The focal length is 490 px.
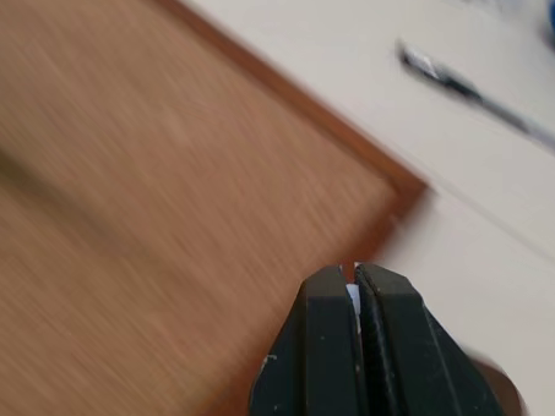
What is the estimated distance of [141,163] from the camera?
0.221 m

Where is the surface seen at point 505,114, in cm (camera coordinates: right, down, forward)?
(17.1, -7.1, 35.8)

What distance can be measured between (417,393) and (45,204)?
0.177 metres

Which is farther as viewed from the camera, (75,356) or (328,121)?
(328,121)

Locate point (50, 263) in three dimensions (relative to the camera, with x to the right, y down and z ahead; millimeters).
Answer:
(-84, 21, 181)

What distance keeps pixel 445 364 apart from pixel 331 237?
0.158 m

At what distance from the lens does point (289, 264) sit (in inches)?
8.20

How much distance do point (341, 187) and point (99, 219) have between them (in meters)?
0.115

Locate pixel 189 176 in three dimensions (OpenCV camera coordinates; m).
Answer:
(-0.040, -0.014, 0.224)

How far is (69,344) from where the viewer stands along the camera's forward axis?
165 millimetres

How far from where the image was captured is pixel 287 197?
23.2 centimetres

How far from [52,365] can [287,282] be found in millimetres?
92

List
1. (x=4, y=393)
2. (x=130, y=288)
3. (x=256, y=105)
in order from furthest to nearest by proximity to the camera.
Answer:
1. (x=256, y=105)
2. (x=130, y=288)
3. (x=4, y=393)

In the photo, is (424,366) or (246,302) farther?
(246,302)

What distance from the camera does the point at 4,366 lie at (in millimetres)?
155

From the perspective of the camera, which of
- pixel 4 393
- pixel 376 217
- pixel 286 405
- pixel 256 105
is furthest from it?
pixel 256 105

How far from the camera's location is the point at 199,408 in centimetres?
16.2

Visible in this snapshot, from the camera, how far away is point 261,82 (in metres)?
0.279

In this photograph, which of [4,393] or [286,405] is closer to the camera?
[286,405]

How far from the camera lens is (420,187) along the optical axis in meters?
0.256

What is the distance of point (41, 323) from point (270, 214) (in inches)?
4.05

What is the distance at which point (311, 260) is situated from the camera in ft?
0.697

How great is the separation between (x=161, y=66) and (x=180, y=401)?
178 mm
